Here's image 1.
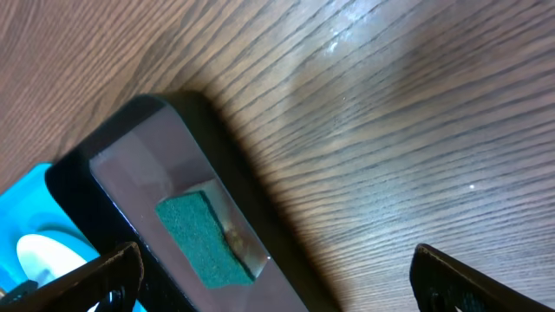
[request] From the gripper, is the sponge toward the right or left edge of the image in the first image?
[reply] left
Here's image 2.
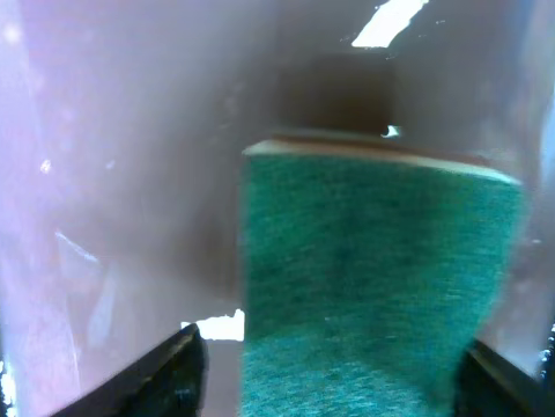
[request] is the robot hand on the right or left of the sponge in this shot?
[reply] left
